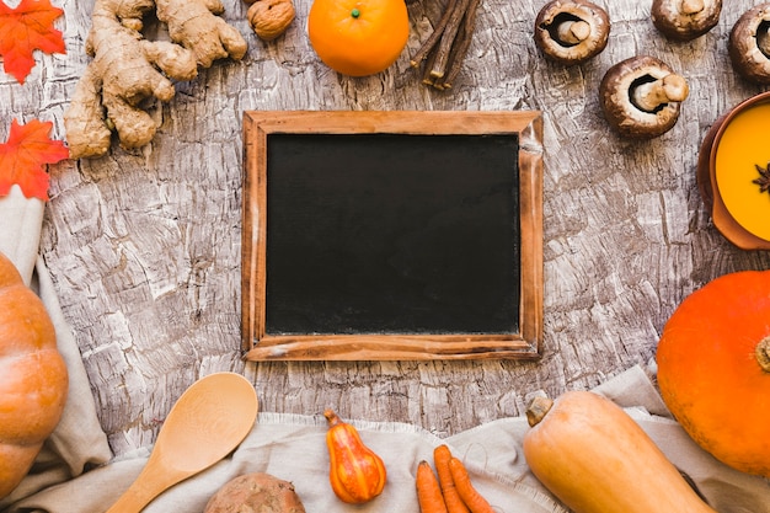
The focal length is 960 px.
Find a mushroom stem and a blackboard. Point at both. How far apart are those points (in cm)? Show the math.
Mushroom stem: pixel (661, 92), depth ≈ 63.0 cm
Blackboard: pixel (392, 234), depth ≈ 66.4 cm
Difference in the image plane ≈ 19.8 cm
Depth difference = 66.4 − 63.0 = 3.4 cm
Distance = √(difference in the image plane² + depth difference²) = √(19.8² + 3.4²) = 20.1 cm
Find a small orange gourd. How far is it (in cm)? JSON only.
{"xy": [352, 463], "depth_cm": 63.9}
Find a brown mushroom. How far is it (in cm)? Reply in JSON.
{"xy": [642, 97], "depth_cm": 64.4}
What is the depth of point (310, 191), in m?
0.662
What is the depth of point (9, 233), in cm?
65.8
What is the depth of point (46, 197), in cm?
66.9
